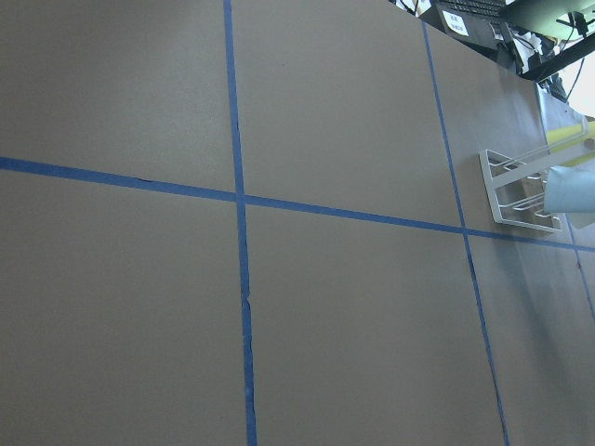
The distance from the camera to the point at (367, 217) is 55 cm.
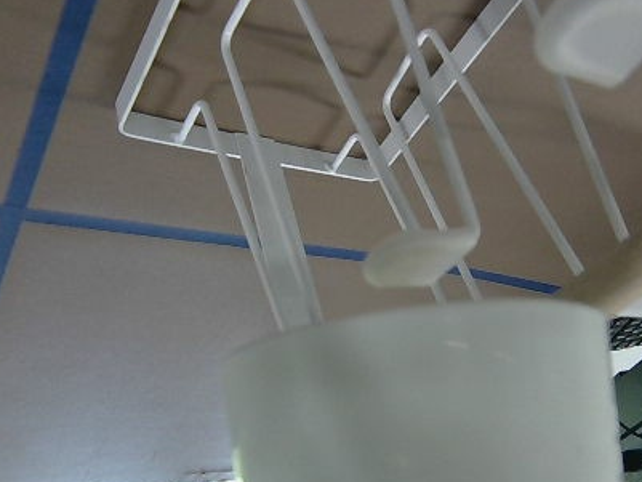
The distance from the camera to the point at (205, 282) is 45 cm.
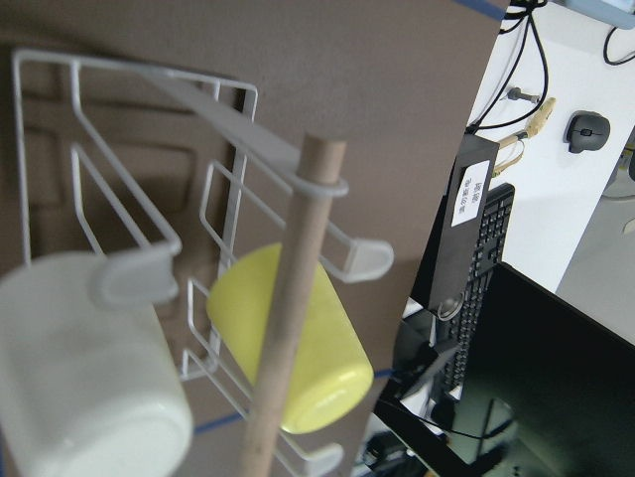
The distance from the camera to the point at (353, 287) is 46 cm.
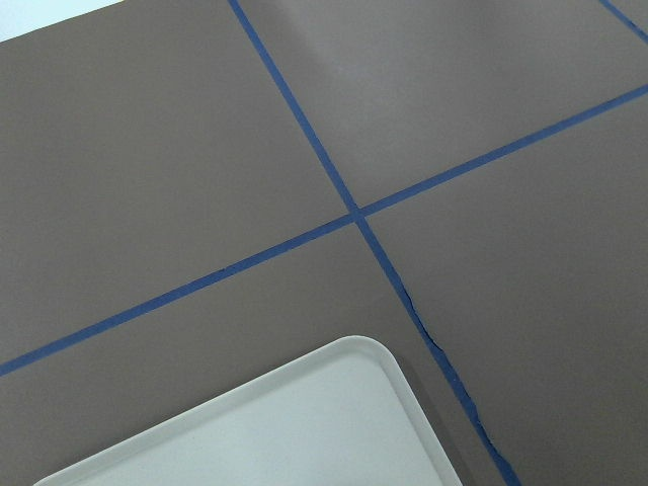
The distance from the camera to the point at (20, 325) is 41 cm.
